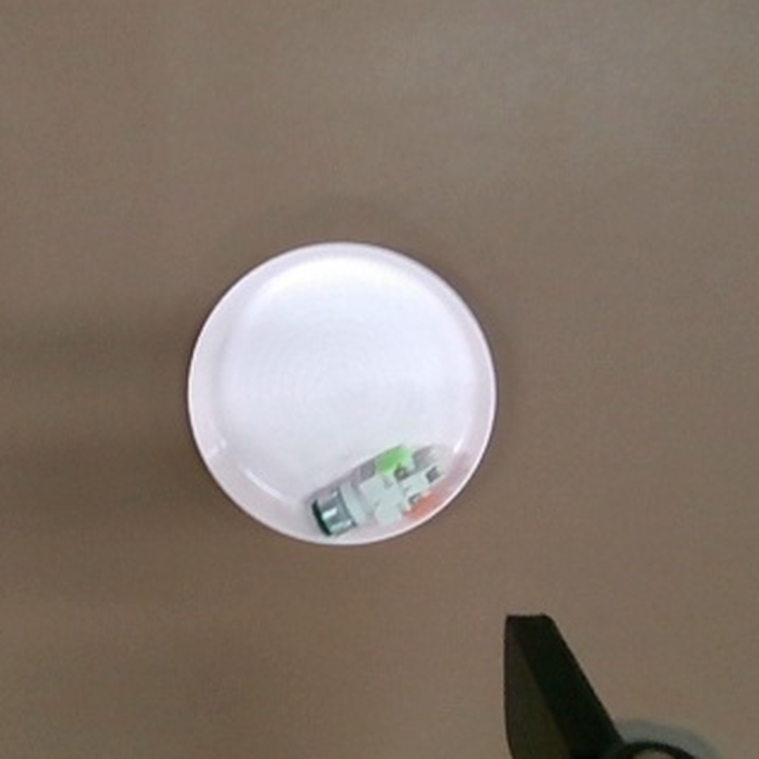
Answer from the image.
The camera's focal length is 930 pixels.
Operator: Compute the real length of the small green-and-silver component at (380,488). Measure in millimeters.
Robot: 88 millimeters
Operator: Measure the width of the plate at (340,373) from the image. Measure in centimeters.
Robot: 18.4 centimeters
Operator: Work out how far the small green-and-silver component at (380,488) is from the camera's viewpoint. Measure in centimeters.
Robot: 54.6 centimeters
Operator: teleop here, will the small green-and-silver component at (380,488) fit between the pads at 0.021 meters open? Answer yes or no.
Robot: no
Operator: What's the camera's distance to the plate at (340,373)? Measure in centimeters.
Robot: 56.8 centimeters
